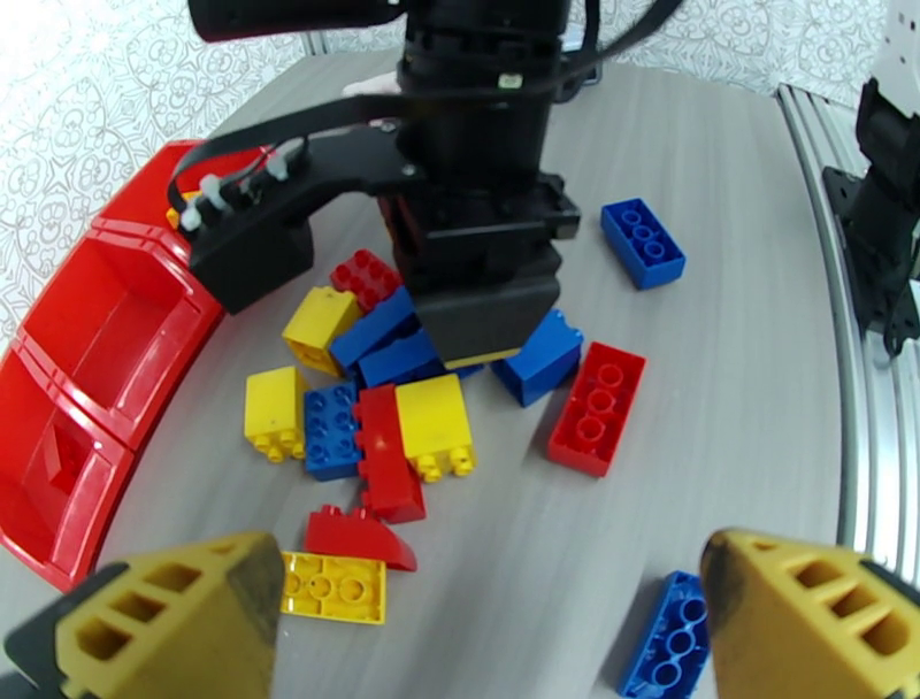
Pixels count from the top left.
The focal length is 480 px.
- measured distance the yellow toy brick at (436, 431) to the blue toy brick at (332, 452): 2 inches
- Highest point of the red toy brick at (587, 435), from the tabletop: 1 inch
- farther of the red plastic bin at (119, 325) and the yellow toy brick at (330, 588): the red plastic bin
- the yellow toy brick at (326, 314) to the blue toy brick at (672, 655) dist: 10 inches
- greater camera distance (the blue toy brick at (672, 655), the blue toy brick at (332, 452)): the blue toy brick at (332, 452)
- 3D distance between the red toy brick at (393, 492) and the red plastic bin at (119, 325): 12 inches
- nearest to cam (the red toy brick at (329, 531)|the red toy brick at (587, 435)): the red toy brick at (329, 531)
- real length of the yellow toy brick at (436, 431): 2 inches
